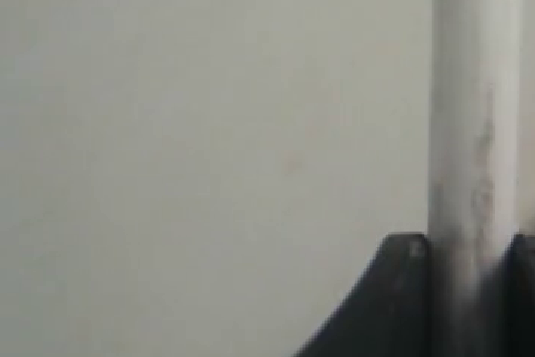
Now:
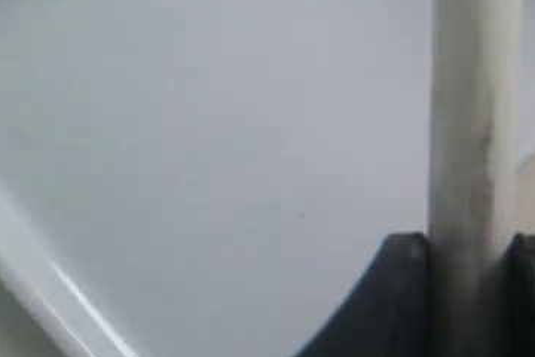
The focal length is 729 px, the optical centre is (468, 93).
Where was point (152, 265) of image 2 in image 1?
out of view
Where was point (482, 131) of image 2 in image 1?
moved
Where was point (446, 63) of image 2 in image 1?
moved
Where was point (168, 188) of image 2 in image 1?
out of view
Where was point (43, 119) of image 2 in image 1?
out of view
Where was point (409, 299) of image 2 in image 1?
on the gripper
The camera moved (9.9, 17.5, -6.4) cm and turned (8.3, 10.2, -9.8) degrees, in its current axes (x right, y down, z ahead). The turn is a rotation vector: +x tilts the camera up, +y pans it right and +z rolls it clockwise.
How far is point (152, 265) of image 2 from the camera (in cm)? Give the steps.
In image 1: out of view, so can't triangulate
Depth ~ 28.7 cm
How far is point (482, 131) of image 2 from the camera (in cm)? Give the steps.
In image 1: it moved, so can't triangulate
Depth ~ 10.5 cm
